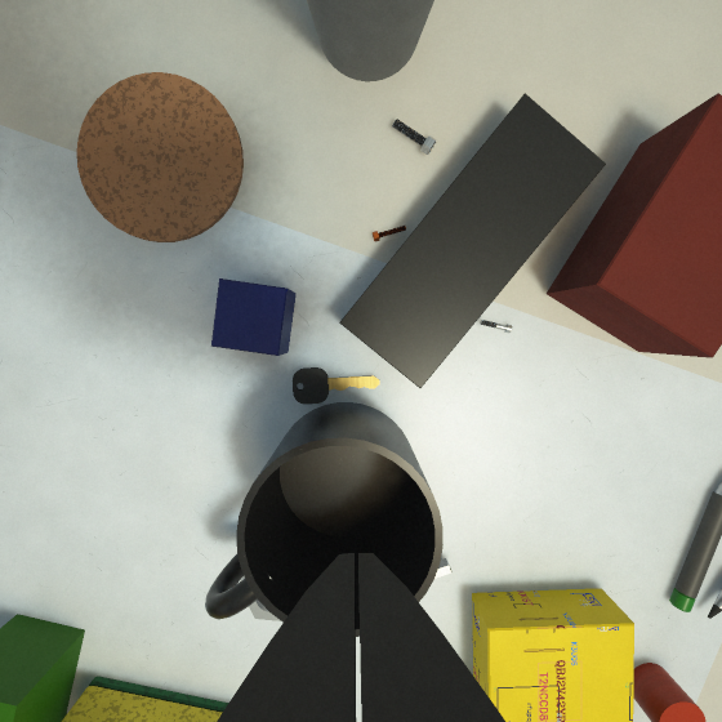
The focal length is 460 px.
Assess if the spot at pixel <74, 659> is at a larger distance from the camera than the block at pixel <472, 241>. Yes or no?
yes
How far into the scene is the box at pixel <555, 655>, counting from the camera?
Roughly 23.0 centimeters.
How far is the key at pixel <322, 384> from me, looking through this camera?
About 24.9 centimeters from the camera.
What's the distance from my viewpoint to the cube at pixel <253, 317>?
I'd say 21.7 centimeters.
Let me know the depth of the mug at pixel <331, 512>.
About 25.3 centimeters.
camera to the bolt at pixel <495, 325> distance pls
Approximately 24.7 centimeters.
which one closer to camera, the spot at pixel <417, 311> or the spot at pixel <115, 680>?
The spot at pixel <417, 311>, it seems.
